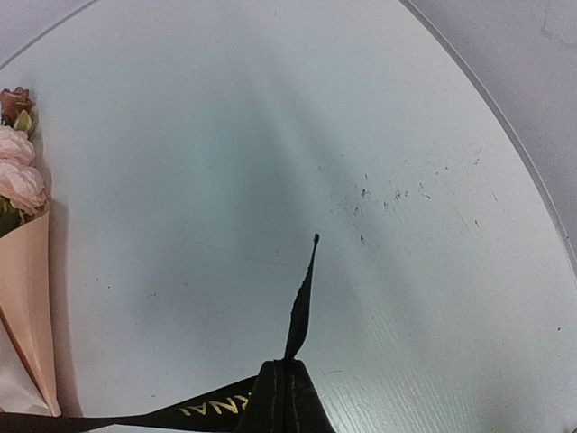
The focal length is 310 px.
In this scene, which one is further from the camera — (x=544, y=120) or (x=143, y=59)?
(x=143, y=59)

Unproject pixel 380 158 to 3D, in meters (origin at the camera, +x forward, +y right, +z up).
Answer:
(0.226, 0.075, 0.045)

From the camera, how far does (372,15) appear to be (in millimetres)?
265

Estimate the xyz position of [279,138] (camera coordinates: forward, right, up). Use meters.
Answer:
(0.235, -0.002, 0.061)

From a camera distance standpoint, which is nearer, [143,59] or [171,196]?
[171,196]

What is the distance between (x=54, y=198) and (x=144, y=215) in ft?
0.351

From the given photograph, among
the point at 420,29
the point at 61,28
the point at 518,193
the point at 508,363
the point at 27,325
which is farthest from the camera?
the point at 61,28

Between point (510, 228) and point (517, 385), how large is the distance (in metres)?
0.130

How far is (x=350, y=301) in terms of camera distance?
0.202 meters

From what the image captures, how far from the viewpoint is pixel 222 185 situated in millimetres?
228

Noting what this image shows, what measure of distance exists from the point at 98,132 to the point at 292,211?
19.7 centimetres

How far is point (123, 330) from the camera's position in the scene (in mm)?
205

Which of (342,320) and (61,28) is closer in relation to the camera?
(342,320)

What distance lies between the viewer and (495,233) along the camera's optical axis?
0.206 metres

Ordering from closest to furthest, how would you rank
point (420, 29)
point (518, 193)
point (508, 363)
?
point (508, 363)
point (518, 193)
point (420, 29)

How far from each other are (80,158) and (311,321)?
24.6cm

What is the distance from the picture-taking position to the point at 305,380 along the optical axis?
7.9 cm

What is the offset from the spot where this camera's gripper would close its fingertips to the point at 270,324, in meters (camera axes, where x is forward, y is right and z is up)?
(0.108, -0.010, -0.021)

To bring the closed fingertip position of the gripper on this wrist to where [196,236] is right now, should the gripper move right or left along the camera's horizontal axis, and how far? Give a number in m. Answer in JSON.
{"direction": "left", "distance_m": 0.065}

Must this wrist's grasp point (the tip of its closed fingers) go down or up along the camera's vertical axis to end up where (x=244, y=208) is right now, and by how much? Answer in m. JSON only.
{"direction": "up", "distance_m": 0.057}

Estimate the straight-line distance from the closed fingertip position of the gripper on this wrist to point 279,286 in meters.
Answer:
0.114

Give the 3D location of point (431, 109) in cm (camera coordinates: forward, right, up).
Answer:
(23.4, 12.8, 9.2)

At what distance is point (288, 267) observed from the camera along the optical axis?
0.691 feet

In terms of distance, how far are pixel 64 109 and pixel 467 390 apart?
0.452m

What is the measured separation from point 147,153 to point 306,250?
0.152 metres

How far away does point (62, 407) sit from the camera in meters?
0.190

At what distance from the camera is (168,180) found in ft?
0.761
